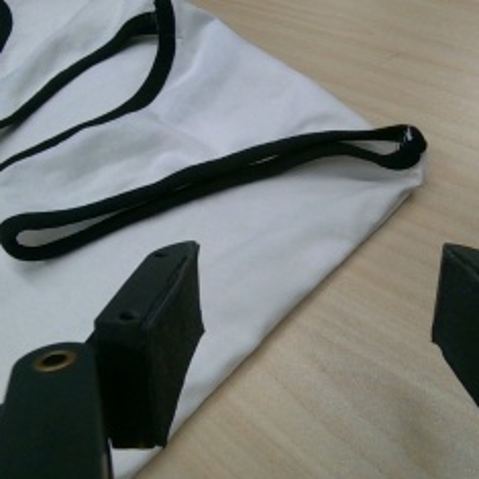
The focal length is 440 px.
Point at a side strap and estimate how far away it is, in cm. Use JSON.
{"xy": [259, 162], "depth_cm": 19.5}
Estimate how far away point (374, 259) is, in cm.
17.1
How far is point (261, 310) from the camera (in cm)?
16.5
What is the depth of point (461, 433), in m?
0.135
